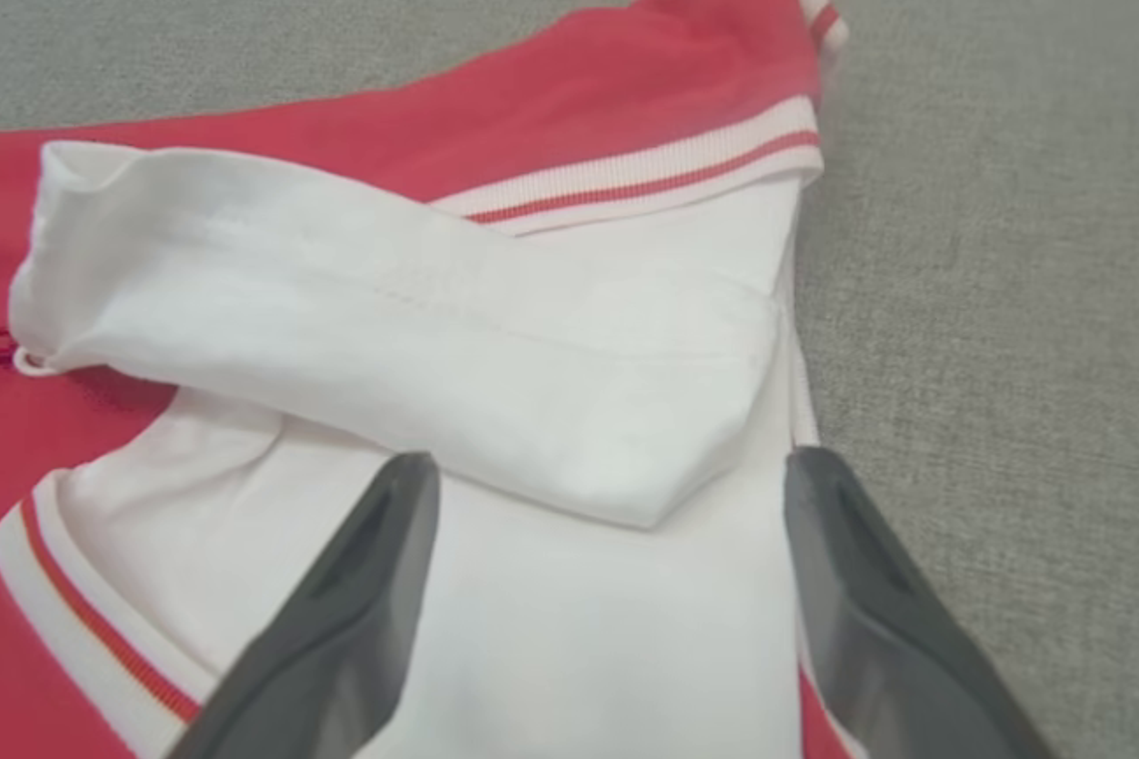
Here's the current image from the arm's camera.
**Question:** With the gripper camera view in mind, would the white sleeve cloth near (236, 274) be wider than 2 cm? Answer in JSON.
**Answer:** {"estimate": true}

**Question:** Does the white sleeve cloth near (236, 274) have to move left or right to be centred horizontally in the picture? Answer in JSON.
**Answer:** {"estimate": "right"}

